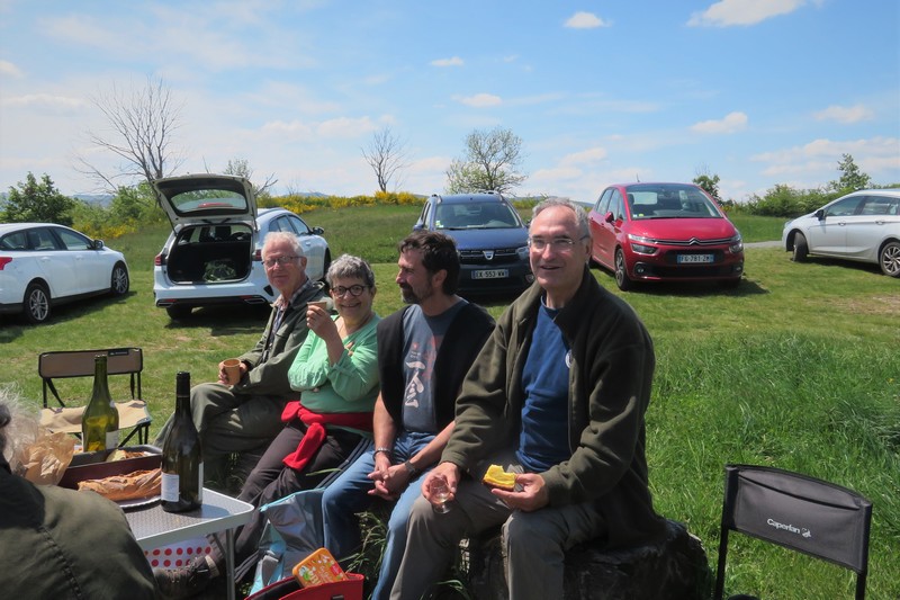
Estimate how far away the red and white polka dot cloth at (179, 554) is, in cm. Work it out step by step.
Opposite edges: (148, 561), (213, 546)
Actual size ≈ 30.9 cm
Size in the image = √((213 − 148)² + (561 − 546)²) = 67 px
Focal length ≈ 730 px
Depth = focal length × actual size ÷ size in the image = 730 × 30.9 ÷ 67 = 336.7 cm
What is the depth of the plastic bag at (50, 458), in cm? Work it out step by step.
Opposite edges: (21, 458), (72, 458)
Actual size ≈ 17.4 cm
Size in the image = 72 − 21 = 51 px
Depth = focal length × actual size ÷ size in the image = 730 × 17.4 ÷ 51 = 249.1 cm
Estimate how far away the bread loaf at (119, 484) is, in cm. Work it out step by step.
Opposite edges: (78, 489), (161, 479)
Actual size ≈ 29.3 cm
Size in the image = √((161 − 78)² + (489 − 479)²) = 84 px
Depth = focal length × actual size ÷ size in the image = 730 × 29.3 ÷ 84 = 254.6 cm
